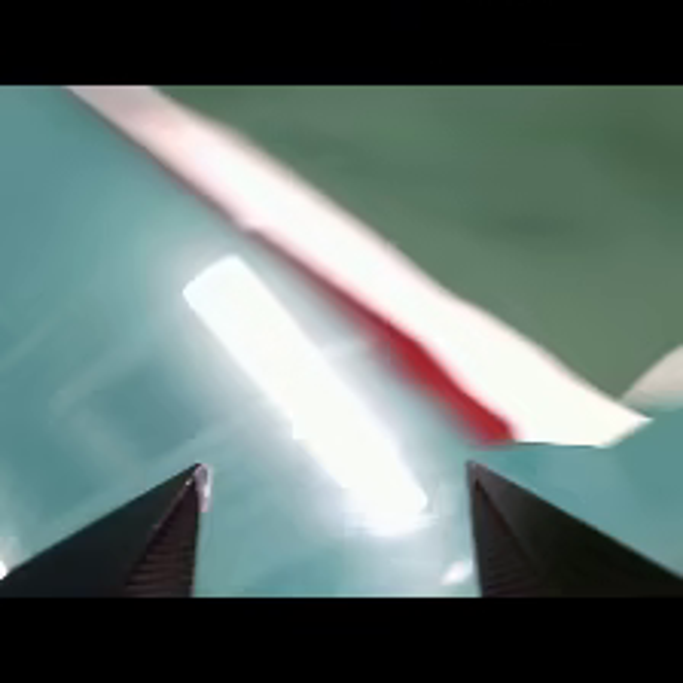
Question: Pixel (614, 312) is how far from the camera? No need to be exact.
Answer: The camera sees pixel (614, 312) at a depth of 0.36 m.

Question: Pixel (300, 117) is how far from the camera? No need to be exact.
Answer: The camera sees pixel (300, 117) at a depth of 0.37 m.

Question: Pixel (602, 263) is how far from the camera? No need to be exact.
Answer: The camera sees pixel (602, 263) at a depth of 0.35 m.

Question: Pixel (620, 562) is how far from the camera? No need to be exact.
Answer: The camera sees pixel (620, 562) at a depth of 0.11 m.

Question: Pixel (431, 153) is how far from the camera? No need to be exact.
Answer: The camera sees pixel (431, 153) at a depth of 0.36 m.

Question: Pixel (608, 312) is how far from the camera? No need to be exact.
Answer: The camera sees pixel (608, 312) at a depth of 0.36 m.

